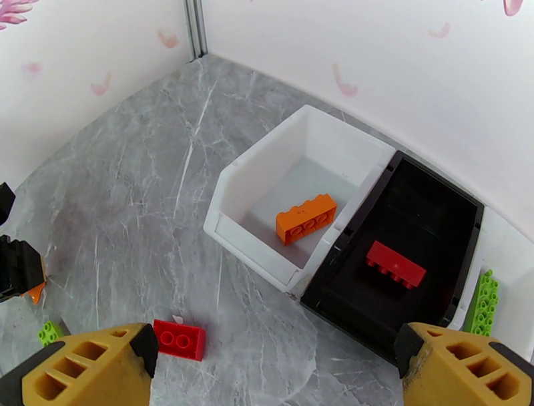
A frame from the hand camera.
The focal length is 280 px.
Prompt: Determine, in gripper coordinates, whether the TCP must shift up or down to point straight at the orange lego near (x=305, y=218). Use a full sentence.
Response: In the end effector's frame, the vertical direction toward the orange lego near (x=305, y=218) is down.

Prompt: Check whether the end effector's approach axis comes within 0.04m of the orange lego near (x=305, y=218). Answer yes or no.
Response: No

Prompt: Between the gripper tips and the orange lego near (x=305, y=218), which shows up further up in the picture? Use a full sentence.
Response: The orange lego near (x=305, y=218) is further up in the picture.

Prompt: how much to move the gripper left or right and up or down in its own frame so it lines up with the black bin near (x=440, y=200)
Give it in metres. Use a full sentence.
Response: To line the gripper up with the black bin near (x=440, y=200) in its own frame, it should move 0.180m to the right and 0.032m down.

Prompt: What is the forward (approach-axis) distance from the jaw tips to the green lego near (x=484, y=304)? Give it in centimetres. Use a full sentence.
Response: Along the gripper's pointing direction, the green lego near (x=484, y=304) lies ahead of the fingertips by 8.9cm.

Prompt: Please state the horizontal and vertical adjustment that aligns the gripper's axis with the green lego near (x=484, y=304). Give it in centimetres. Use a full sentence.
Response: The sideways and vertical offset from the gripper's axis to the green lego near (x=484, y=304) is 23.1cm to the right and 11.5cm down.

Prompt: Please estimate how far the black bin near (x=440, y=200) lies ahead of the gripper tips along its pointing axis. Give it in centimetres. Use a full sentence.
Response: Along the gripper's pointing direction, the black bin near (x=440, y=200) lies ahead of the fingertips by 17.9cm.

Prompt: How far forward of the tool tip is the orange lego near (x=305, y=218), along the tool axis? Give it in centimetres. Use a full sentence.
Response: For the fingertips to be even with the orange lego near (x=305, y=218), the arm must advance 18.6cm.

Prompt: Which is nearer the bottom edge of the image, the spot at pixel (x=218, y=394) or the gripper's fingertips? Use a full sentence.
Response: The spot at pixel (x=218, y=394) is closer to the bottom edge than the gripper's fingertips.

